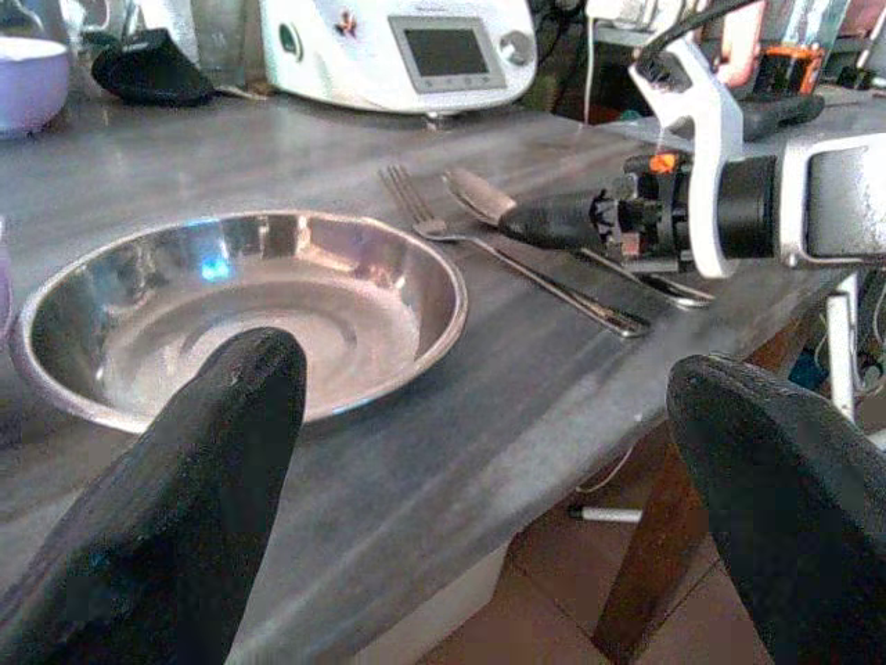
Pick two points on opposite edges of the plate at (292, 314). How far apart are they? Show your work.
True span: about 15.9 cm
Edge pixels: (15, 334), (466, 303)
Apparent span = sqrt((466 - 15)^2 + (334 - 303)^2) = 452 px
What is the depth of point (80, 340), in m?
0.212
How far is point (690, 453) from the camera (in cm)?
9.6
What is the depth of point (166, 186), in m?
0.403
